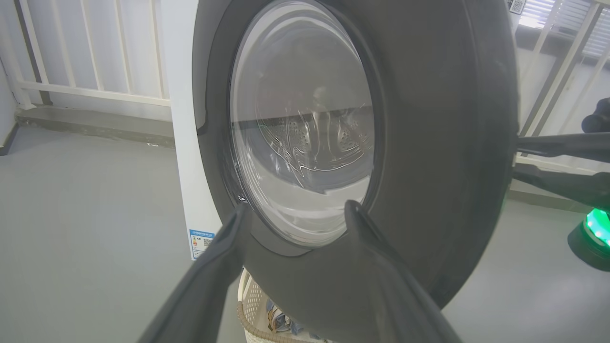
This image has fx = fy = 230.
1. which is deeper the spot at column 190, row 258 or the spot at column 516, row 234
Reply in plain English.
I'd go with the spot at column 516, row 234.
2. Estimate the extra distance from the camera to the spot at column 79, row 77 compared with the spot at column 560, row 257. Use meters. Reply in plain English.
Looks like 0.38 meters.
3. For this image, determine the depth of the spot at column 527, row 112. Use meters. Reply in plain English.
1.29 meters from the camera.
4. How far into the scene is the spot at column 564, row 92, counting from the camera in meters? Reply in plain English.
The depth is 1.22 meters.
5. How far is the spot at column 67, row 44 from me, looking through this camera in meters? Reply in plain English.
I'd estimate 1.23 meters.
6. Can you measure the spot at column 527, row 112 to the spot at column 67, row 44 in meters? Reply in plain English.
I get 2.65 meters.
